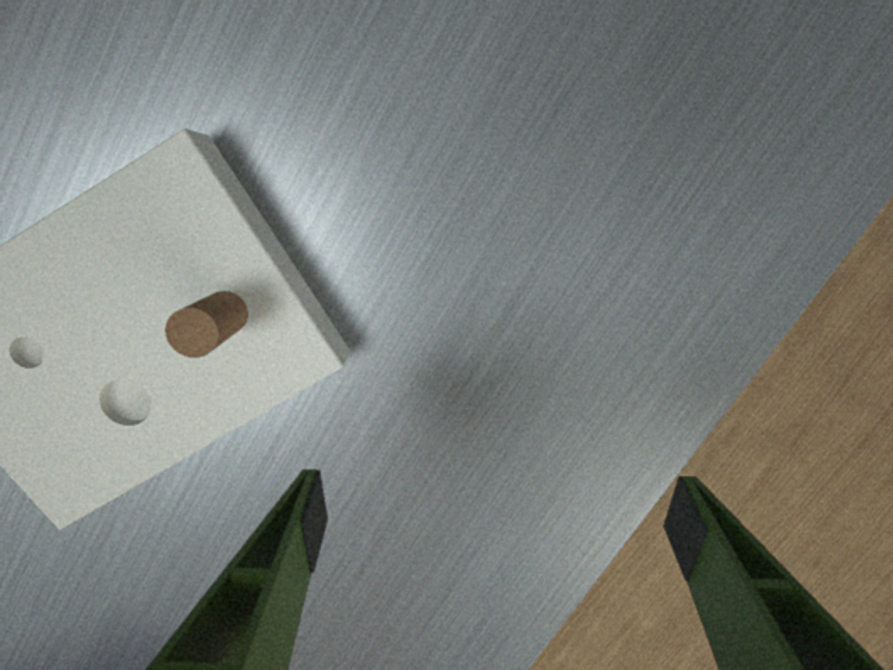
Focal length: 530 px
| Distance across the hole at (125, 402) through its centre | 1.5 cm |
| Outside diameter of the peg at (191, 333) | 1.3 cm |
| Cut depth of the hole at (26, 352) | 0.4 cm |
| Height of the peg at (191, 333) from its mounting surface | 2.4 cm |
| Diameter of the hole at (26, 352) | 1.0 cm |
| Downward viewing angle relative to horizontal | 75 deg |
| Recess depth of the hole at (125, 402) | 0.4 cm |
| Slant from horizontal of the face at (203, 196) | 0 deg |
